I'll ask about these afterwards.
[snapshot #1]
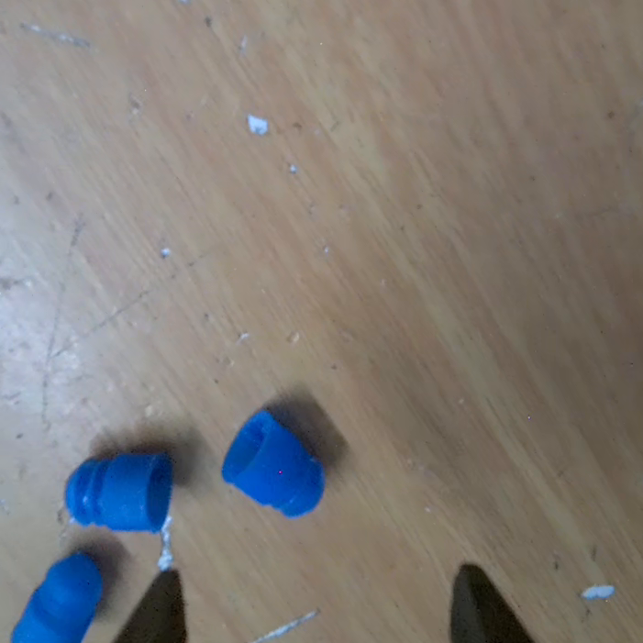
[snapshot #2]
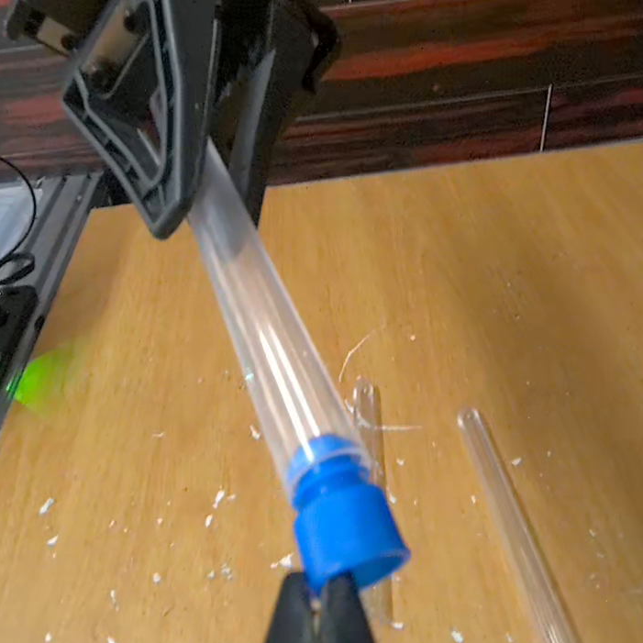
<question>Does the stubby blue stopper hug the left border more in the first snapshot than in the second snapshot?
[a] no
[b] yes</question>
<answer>[b]</answer>
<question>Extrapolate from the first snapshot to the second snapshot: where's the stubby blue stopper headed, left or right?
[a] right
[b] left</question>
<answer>[a]</answer>
